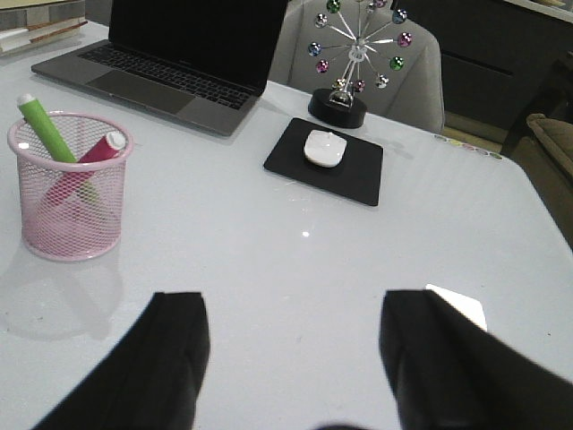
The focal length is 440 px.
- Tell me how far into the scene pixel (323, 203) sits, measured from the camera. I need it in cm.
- 55.7 cm
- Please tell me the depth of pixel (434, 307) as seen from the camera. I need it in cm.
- 10.4 cm
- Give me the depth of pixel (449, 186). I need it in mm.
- 696 mm
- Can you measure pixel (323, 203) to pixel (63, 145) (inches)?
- 12.0 in
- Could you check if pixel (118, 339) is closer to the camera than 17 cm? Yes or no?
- No
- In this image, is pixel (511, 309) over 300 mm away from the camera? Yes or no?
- Yes
